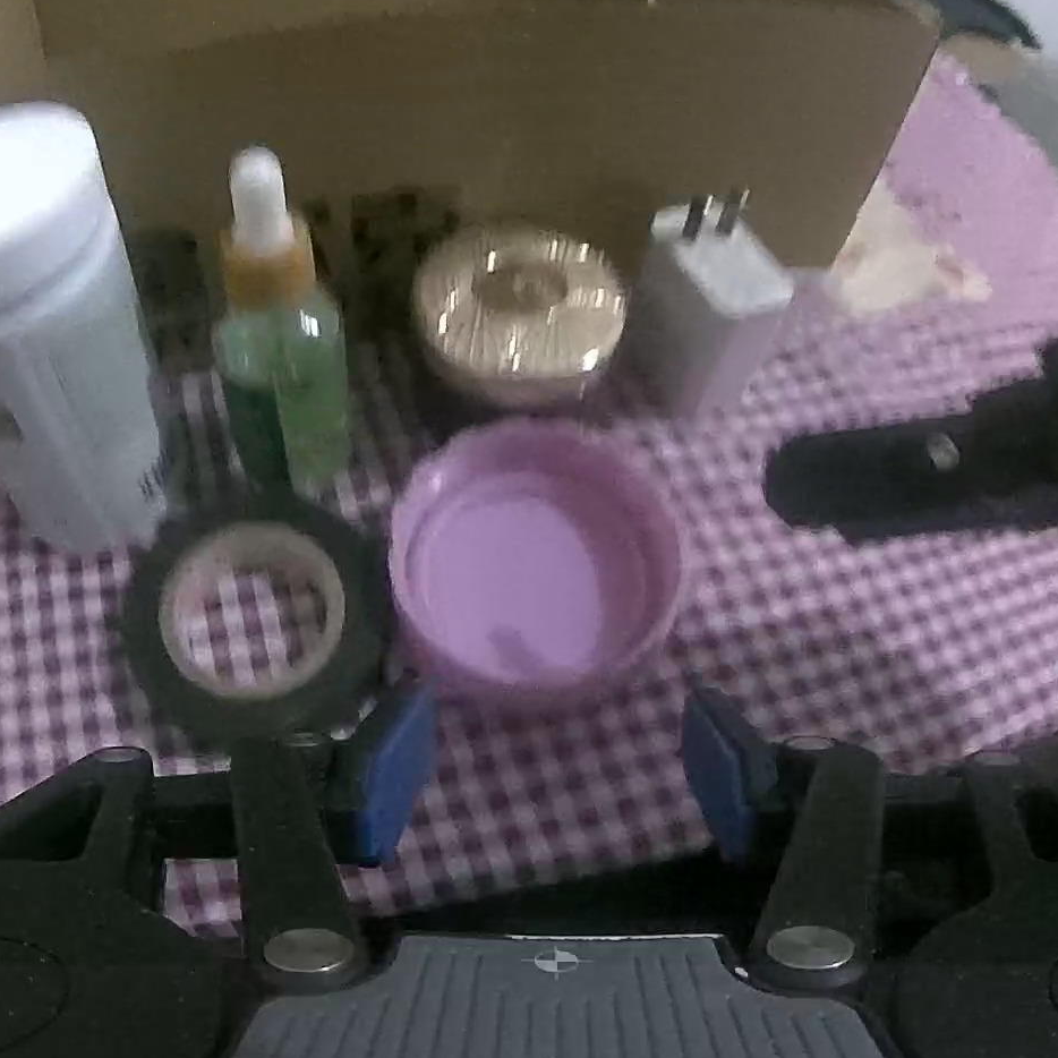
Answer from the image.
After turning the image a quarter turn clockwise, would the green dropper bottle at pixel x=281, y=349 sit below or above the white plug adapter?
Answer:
above
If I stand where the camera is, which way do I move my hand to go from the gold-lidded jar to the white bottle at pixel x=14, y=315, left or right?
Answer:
left
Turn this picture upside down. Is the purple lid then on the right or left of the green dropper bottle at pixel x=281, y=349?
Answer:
left
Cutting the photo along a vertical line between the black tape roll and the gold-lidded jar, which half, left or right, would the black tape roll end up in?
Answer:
left
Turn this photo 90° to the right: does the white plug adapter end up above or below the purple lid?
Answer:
below
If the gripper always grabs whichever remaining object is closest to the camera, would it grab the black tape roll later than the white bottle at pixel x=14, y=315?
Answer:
yes
